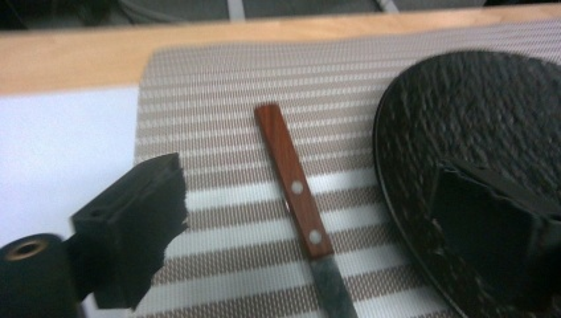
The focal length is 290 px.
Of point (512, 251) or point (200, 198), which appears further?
point (200, 198)

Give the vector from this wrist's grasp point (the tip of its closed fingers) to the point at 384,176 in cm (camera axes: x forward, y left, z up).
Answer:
(2.8, -4.2, -0.1)

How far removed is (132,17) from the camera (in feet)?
4.173

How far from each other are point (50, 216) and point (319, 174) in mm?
141

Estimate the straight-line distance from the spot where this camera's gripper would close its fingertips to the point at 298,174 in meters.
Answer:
0.042

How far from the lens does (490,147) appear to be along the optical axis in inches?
6.85

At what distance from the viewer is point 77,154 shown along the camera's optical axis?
163 mm

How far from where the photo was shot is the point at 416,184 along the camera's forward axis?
0.150m

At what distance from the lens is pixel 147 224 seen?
0.238ft

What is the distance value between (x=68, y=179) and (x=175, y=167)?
0.347 ft

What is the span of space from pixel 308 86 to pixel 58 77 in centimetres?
18.9

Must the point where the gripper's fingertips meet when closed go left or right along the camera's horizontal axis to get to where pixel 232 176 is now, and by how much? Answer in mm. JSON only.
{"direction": "left", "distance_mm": 37}

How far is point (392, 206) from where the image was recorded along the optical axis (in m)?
0.134

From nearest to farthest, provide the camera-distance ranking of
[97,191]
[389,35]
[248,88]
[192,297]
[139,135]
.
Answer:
1. [192,297]
2. [97,191]
3. [139,135]
4. [248,88]
5. [389,35]

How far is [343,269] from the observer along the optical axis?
0.140 m

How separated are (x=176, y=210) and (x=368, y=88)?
16.9 centimetres

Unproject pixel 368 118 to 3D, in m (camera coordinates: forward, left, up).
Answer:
(0.194, -0.059, 0.028)

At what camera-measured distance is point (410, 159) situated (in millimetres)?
158

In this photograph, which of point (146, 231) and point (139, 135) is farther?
point (139, 135)

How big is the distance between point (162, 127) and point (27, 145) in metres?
0.075

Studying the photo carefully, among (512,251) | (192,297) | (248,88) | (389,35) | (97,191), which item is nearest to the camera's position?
(512,251)

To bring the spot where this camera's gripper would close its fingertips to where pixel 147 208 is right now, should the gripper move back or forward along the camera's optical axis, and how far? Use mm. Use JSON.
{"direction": "back", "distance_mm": 41}

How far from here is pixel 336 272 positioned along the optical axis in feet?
0.437

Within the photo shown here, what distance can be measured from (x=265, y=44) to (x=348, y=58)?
0.237 ft

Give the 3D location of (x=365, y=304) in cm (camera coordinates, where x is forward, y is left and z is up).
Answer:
(13.2, -3.9, -6.7)

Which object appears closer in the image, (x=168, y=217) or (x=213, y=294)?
(x=168, y=217)

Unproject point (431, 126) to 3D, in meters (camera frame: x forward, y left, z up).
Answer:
(0.175, -0.093, 0.020)
